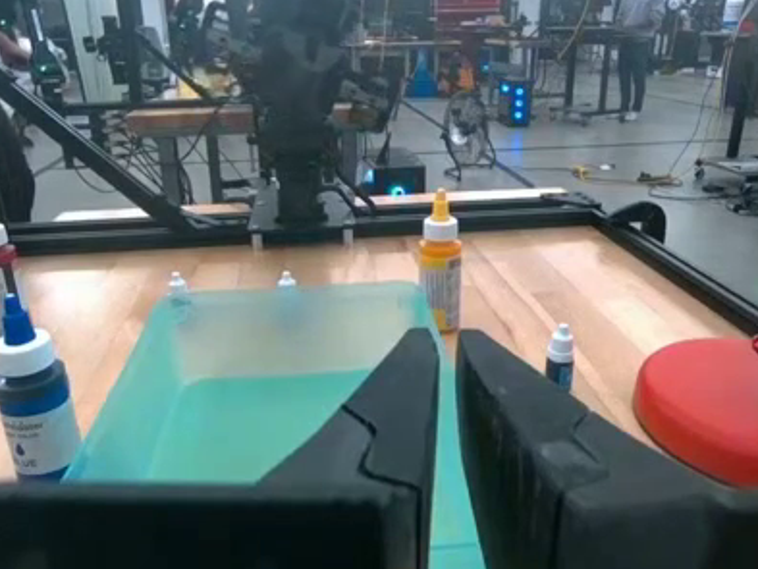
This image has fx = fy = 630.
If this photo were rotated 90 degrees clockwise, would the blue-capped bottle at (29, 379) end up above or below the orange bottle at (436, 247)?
above

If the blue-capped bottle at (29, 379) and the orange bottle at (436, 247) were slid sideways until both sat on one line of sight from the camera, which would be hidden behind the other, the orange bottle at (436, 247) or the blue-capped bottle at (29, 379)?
the orange bottle

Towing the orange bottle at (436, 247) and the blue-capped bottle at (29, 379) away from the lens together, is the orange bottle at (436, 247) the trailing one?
no

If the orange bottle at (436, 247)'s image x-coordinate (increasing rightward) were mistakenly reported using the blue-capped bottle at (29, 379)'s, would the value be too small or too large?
too small

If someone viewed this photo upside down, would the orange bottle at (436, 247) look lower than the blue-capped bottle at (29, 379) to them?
yes

